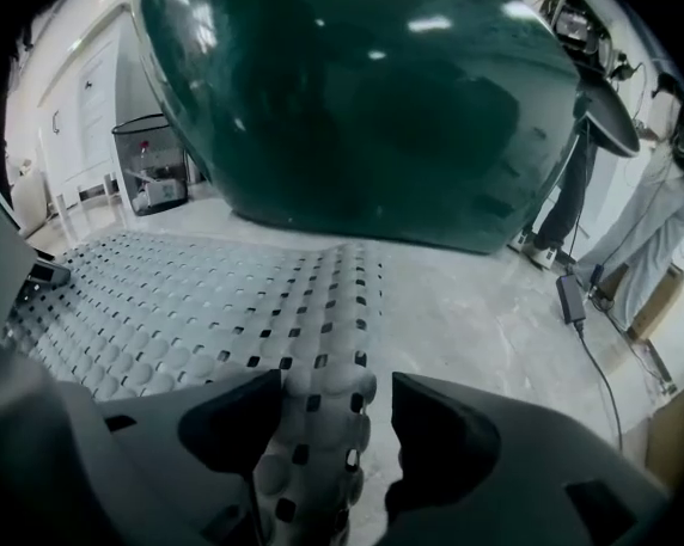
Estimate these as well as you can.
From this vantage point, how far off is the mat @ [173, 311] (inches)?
~4.6 in.
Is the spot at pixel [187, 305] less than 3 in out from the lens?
No.
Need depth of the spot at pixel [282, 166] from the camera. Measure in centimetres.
~24.1 cm.
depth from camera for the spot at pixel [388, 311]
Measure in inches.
~7.9 in.
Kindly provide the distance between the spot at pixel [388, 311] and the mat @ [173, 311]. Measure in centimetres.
~21.4 cm.
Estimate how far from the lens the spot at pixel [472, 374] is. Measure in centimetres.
~14.3 cm.
